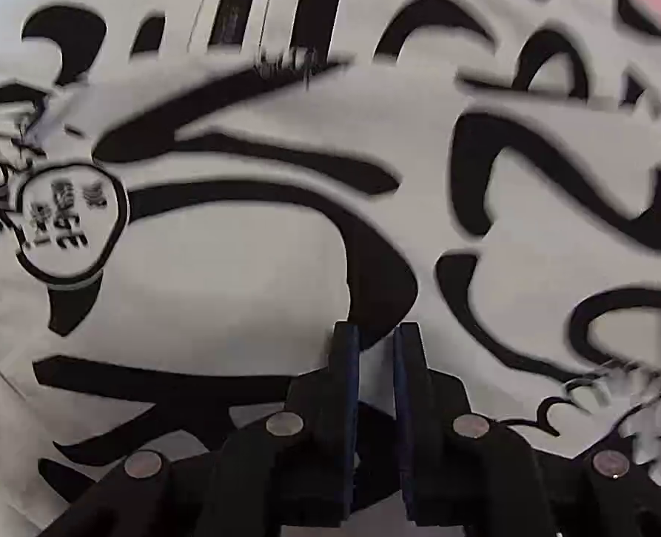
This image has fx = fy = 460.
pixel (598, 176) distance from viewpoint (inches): 6
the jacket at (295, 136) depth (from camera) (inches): 5
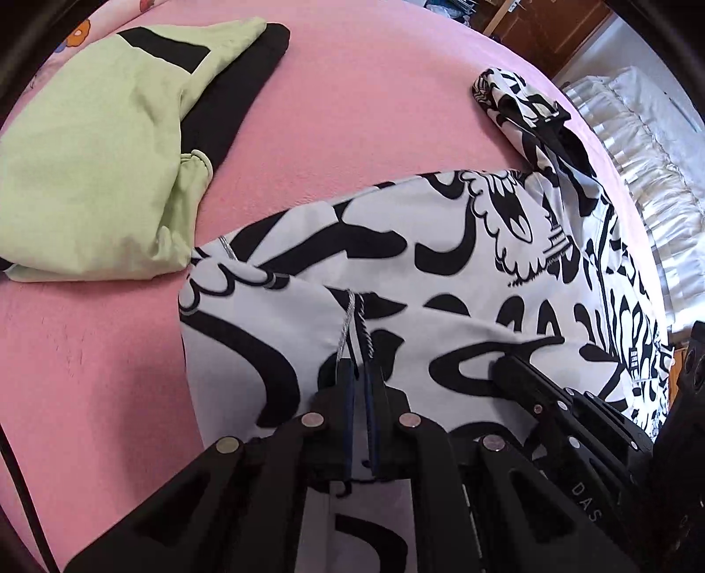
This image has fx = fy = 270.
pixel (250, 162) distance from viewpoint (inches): 5
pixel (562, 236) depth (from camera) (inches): 7
